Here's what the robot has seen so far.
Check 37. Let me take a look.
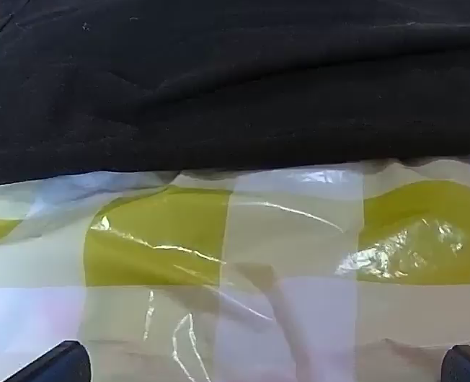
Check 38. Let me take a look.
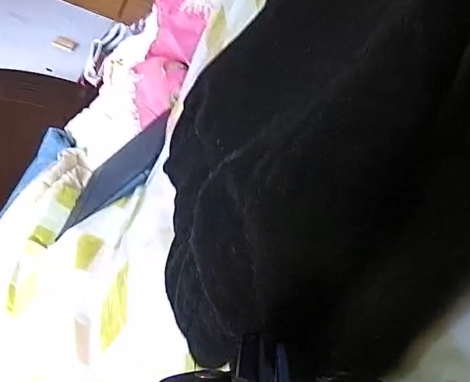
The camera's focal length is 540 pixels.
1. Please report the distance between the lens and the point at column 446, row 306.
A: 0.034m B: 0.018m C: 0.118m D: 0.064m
C
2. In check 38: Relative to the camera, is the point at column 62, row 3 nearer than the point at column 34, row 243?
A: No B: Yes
A
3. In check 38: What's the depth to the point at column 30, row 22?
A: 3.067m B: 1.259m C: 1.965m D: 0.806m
C
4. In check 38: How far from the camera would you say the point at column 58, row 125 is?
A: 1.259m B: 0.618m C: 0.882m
A
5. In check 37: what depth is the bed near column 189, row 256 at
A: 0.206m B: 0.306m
A
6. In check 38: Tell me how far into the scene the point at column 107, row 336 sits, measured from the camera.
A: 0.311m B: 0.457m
A
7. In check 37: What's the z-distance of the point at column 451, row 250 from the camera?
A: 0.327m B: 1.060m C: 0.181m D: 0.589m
C
